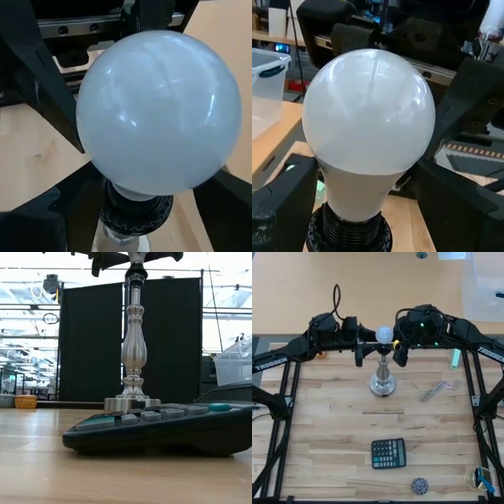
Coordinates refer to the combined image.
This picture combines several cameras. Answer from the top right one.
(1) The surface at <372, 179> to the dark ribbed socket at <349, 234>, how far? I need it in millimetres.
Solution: It's about 52 mm.
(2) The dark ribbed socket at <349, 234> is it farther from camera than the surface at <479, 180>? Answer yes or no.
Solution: no
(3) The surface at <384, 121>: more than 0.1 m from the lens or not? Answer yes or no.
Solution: no
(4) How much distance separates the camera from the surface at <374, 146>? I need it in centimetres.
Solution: Roughly 7.8 cm from the viewpoint.
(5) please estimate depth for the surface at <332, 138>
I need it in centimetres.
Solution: About 7.9 cm from the camera.
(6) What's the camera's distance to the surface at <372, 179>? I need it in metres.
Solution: 0.084 m.
